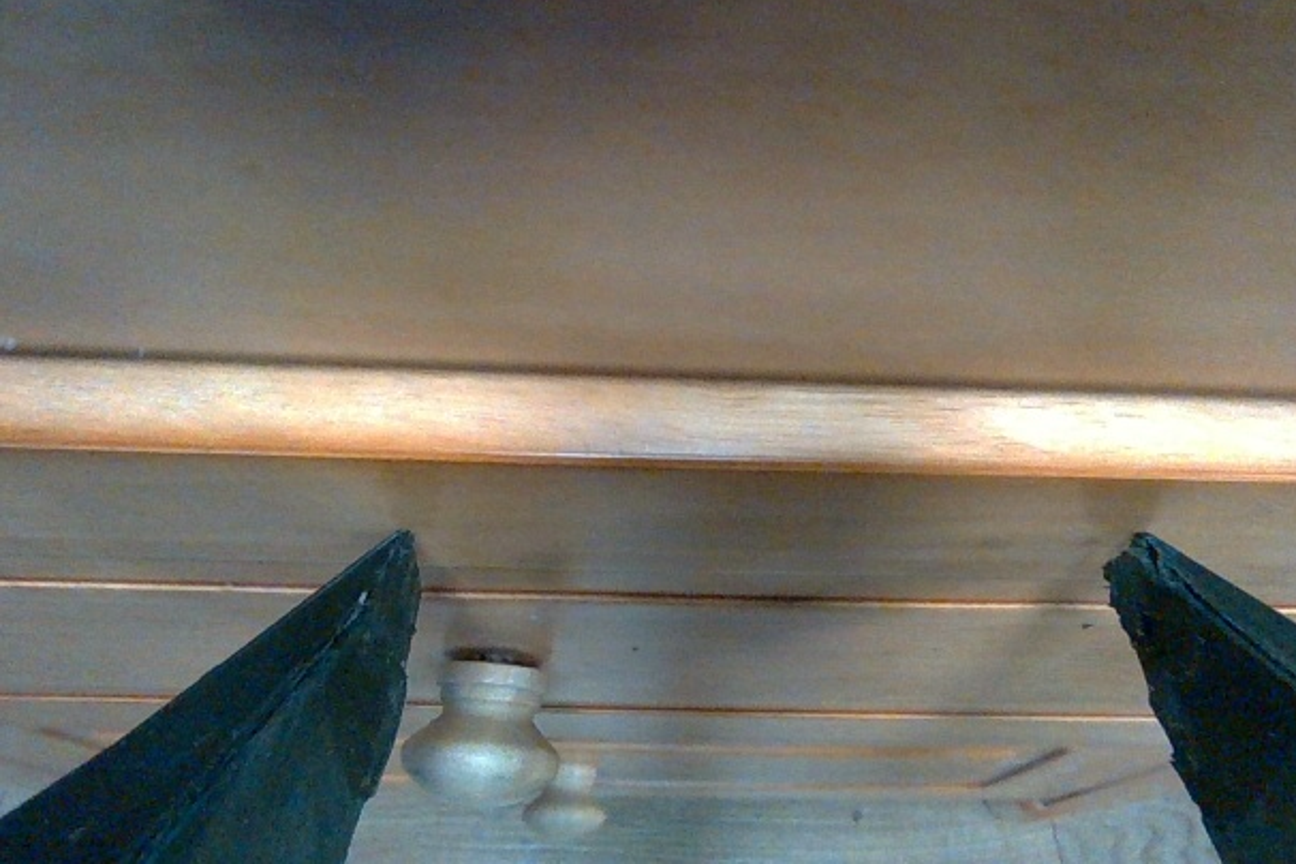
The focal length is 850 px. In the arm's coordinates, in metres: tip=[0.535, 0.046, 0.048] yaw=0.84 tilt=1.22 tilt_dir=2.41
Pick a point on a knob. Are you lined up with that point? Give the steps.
Knob: at (480, 736)
Spot straight below the gripper: (753, 551)
Offset right in the picture ~ -0.037 m
Offset up in the picture ~ -0.011 m
Picture right, in the arm's axes = (cos(yaw), sin(yaw)) = (cos(0.84), sin(0.84)) = (0.667, 0.745)
Picture up, in the arm's axes = (-sin(yaw), cos(yaw)) = (-0.745, 0.667)
Move = offset right * picture right + offset up * picture up = -0.037 * (0.667, 0.745) + (-0.011) * (-0.745, 0.667) = (-0.016, -0.035) m
Goal = tip + move = (0.535, 0.046) + (-0.016, -0.035) = (0.519, 0.011) m
Distance to move = sqrt((-0.016)**2 + (-0.035)**2) = 0.038 m
Lined up (within 0.02 m)? 0.038 >= 0.02, so no
